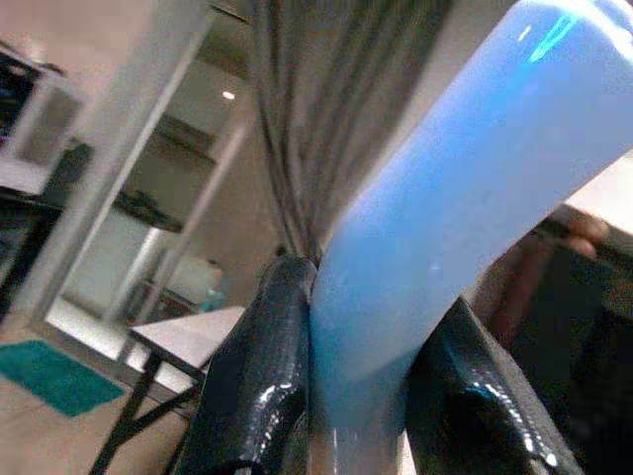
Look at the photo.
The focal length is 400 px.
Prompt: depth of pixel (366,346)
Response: 0.064m.

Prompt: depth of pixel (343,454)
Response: 0.073m.

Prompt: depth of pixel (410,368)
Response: 0.066m.

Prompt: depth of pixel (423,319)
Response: 0.062m.

